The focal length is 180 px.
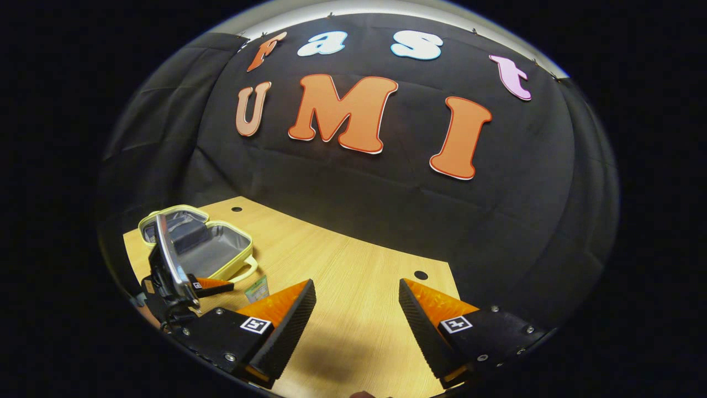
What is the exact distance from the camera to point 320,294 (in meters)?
0.420

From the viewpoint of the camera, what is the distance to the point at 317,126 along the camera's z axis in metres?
0.546

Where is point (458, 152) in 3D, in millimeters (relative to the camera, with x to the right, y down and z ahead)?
(332, -225, 465)

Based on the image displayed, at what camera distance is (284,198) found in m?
0.733

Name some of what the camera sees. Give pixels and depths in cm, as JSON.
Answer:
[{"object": "suitcase", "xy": [205, 246], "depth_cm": 41.6}]

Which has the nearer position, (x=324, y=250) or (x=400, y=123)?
(x=400, y=123)

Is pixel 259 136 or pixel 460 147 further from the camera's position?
pixel 259 136

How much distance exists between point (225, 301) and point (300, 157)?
1.902 ft

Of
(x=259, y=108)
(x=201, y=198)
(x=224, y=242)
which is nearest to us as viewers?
(x=224, y=242)

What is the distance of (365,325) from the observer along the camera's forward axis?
1.111ft

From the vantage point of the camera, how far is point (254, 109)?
0.575 m

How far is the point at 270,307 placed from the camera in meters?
0.093

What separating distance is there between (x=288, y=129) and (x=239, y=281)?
0.598m

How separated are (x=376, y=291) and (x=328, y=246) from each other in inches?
9.84

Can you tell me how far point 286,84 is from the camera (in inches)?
19.83

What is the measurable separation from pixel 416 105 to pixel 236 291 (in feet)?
2.506

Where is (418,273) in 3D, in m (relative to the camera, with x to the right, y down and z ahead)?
(0.229, 0.222, 0.564)

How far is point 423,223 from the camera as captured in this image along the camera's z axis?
1.975 ft
